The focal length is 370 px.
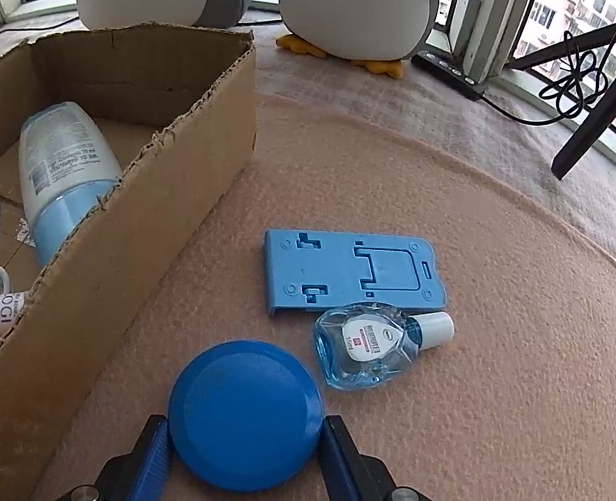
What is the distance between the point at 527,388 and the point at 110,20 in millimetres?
398

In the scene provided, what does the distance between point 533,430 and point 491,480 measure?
0.104 ft

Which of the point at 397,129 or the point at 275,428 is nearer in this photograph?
the point at 275,428

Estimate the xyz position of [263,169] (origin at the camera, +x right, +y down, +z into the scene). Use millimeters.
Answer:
(-22, -42, 188)

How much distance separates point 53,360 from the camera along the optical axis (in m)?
0.08

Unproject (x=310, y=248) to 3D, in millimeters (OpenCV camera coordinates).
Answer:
(1, -1, 153)

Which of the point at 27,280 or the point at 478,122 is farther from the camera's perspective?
the point at 478,122

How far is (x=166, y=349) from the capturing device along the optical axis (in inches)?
5.01

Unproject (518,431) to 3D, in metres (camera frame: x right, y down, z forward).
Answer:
(0.093, 0.069, 0.126)

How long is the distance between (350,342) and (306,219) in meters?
0.07

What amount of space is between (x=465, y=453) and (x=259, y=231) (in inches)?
4.94

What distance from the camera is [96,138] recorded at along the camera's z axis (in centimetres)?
14.7

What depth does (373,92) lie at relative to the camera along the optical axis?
25.7 centimetres

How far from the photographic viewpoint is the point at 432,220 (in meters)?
0.18

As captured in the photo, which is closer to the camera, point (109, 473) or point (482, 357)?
point (109, 473)

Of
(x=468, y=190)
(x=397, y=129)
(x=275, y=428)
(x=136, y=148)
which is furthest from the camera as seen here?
(x=397, y=129)

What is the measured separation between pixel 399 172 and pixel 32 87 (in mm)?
233

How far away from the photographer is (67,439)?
10.1 cm

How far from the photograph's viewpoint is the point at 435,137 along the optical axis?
23.4cm

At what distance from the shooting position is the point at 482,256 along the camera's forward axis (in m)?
0.18

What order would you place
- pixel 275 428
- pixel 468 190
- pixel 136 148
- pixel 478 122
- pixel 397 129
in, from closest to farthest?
pixel 275 428
pixel 136 148
pixel 468 190
pixel 397 129
pixel 478 122

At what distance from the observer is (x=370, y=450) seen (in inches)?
4.58

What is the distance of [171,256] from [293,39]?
235 mm
